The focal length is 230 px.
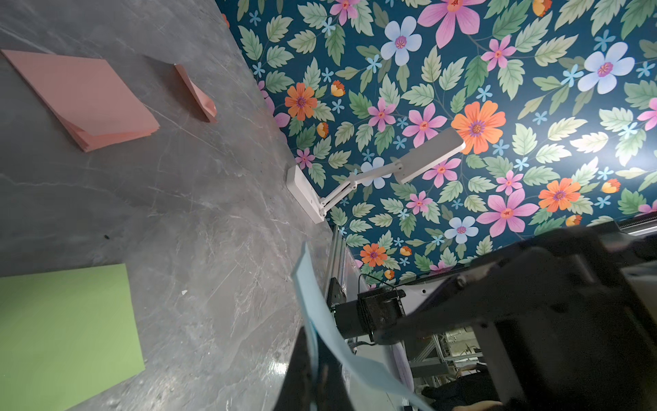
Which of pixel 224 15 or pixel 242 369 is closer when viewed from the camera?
pixel 242 369

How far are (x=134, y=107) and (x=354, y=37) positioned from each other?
0.500m

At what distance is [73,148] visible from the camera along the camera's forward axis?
0.597ft

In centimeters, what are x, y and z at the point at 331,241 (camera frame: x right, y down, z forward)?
(3.7, 9.2, 65.0)

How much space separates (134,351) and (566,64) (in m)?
0.849

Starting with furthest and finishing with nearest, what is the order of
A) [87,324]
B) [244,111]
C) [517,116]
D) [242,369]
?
[517,116], [244,111], [242,369], [87,324]

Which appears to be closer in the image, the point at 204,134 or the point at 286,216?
the point at 204,134

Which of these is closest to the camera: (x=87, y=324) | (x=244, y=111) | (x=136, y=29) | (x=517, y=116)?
(x=87, y=324)

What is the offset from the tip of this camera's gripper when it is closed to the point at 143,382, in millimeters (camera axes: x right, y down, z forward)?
(-129, 71, 75)

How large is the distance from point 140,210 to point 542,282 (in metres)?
0.280

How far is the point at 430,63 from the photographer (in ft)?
1.772

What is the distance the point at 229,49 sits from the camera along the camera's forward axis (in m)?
0.491

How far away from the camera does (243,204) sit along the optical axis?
0.354 meters

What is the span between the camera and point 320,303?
3.88 inches

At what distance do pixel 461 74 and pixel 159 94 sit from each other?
61.3 centimetres

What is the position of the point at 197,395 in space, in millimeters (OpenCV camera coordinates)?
(-105, 154, 201)

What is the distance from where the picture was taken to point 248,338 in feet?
0.894

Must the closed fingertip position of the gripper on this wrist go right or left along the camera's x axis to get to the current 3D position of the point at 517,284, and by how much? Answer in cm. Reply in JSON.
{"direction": "right", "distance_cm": 7.6}

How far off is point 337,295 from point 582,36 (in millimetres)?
728

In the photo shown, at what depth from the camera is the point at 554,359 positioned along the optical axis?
0.100 meters

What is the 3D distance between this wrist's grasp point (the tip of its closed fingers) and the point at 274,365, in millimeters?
251

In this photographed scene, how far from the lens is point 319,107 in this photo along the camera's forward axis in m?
0.621

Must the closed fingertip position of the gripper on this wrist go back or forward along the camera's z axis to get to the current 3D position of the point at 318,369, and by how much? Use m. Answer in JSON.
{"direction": "back", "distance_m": 0.025}

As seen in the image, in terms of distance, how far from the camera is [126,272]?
7.28 inches

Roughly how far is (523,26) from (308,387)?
0.728 meters

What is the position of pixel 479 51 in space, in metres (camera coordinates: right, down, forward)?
(0.365, -0.327, 0.514)
